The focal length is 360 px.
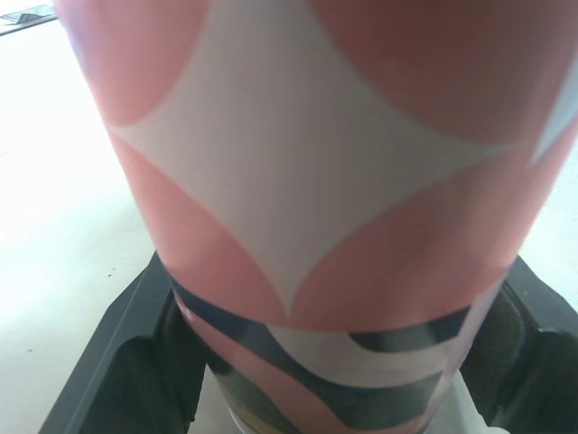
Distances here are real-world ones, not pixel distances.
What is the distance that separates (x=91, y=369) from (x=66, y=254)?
0.08m

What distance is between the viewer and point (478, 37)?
3.4 centimetres

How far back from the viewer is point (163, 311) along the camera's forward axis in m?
0.06

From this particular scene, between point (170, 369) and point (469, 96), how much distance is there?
0.06m

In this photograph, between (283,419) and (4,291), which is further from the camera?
(4,291)

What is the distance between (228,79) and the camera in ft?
0.12

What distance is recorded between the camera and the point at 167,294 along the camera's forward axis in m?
0.06

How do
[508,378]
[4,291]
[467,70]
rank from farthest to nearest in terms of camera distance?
[4,291] → [508,378] → [467,70]

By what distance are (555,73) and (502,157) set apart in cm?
1.0

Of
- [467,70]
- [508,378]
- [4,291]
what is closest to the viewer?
[467,70]

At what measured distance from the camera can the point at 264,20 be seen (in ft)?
0.11

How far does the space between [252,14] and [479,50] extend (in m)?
0.02

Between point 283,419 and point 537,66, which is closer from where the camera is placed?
point 537,66

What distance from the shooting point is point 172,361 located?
0.203 ft

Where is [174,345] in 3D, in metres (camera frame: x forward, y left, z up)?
(0.062, 0.020, -0.023)

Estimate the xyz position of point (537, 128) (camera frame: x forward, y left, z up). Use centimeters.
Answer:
(4.2, -3.0, 1.1)

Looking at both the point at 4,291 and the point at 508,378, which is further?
the point at 4,291

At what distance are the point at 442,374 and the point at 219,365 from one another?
3.9 cm

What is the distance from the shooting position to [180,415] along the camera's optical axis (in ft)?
0.22

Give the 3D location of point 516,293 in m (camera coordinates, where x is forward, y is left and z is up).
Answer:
(0.061, -0.039, -0.013)

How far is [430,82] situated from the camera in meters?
0.04

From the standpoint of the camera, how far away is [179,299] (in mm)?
61
